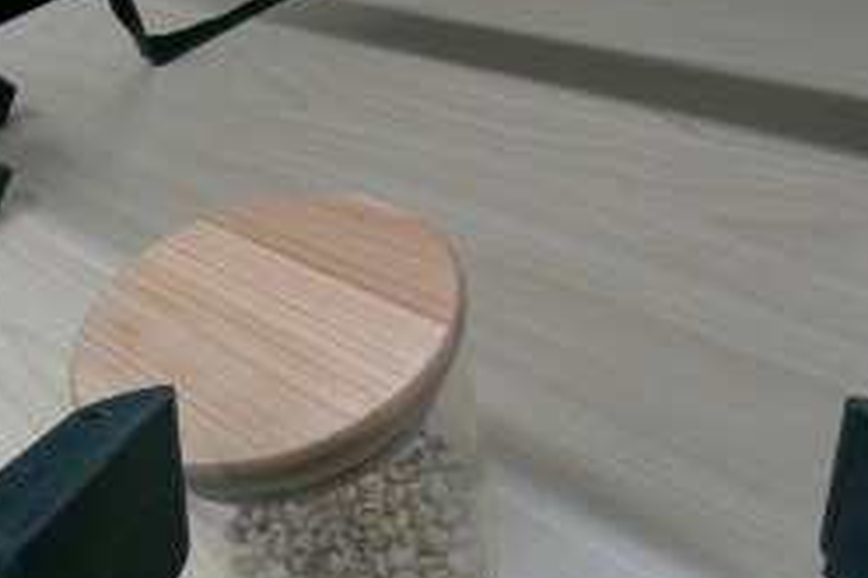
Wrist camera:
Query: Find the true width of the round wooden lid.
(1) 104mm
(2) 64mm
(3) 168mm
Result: (2)
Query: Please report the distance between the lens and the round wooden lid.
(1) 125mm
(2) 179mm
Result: (1)
